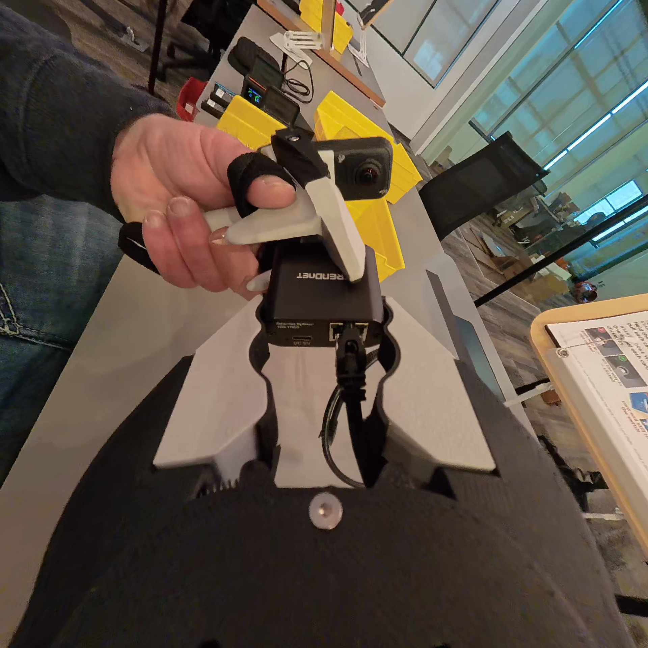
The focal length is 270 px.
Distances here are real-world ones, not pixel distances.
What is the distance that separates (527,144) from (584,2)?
1.638 metres

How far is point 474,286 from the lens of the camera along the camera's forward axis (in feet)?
9.463

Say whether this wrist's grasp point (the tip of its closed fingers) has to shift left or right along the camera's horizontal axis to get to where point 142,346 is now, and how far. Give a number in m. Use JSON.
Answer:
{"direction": "left", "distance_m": 0.169}

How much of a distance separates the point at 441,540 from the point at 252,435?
0.045 meters

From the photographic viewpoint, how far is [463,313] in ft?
2.241

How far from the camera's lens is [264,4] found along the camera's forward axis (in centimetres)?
121.7

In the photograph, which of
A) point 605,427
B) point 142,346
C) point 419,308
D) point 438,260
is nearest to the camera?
point 142,346

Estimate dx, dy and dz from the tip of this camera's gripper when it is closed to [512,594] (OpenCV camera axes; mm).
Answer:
(28, 55, -112)

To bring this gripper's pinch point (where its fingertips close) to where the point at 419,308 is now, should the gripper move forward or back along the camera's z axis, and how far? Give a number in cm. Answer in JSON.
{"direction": "forward", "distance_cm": 42.3}

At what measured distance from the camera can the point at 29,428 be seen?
0.212m

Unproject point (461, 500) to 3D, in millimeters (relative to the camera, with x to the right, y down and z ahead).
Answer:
(28, 35, 55)

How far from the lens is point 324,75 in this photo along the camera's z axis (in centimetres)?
122.6

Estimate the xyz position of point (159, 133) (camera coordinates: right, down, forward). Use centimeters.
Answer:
(-10.0, -11.6, 16.5)

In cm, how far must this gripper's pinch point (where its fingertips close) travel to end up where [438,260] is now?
73.5

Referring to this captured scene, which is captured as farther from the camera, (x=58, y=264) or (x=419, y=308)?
(x=419, y=308)

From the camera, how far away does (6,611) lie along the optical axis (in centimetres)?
14.8

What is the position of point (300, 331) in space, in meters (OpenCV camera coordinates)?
(-0.010, 0.003, 0.119)

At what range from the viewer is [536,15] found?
135.68 inches

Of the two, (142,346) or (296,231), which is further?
(142,346)

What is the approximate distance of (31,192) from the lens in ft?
0.682

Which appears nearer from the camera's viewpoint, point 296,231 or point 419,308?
point 296,231

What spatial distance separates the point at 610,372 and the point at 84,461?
0.533 metres

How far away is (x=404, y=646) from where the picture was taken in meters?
0.036

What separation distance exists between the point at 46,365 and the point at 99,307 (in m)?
0.062

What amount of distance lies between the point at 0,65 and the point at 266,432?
0.855ft

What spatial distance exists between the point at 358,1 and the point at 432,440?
5.364m

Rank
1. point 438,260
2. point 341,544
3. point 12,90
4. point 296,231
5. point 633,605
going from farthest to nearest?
point 633,605 > point 438,260 > point 12,90 > point 296,231 > point 341,544
